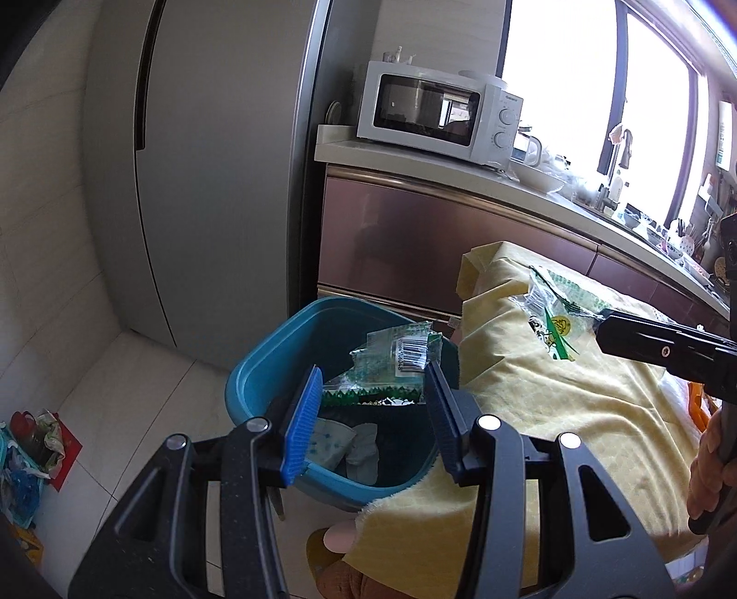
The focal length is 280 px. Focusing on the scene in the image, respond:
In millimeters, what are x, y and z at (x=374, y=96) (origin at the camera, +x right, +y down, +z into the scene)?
(9, -555, 640)

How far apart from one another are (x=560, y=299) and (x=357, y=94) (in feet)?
2.598

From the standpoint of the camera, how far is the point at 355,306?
0.329m

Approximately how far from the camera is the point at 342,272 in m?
0.734

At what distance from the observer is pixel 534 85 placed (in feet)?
2.767

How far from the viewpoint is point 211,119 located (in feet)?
1.487

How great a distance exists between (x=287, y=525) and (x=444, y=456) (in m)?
0.817

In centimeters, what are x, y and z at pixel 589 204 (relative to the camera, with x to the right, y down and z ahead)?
(94.2, -40.6, 91.0)

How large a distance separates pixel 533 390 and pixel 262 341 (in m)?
0.240

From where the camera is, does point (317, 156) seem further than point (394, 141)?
No

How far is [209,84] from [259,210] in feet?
1.092

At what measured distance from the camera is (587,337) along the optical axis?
0.256 meters

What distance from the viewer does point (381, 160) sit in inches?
22.04

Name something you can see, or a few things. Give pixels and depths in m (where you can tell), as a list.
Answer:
- clear green-printed wrapper (396, 364)
- blue trash bin (258, 369): 0.249 m
- grey fridge (221, 161): 0.508 m
- yellow cloth (544, 396): 0.179 m
- brown cabinet (415, 240): 0.651 m
- white microwave (438, 111): 0.638 m

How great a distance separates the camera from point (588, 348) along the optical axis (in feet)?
0.788

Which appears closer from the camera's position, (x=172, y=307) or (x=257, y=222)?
(x=257, y=222)

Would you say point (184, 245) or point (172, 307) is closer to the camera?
point (184, 245)

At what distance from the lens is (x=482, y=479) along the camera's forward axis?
0.209ft
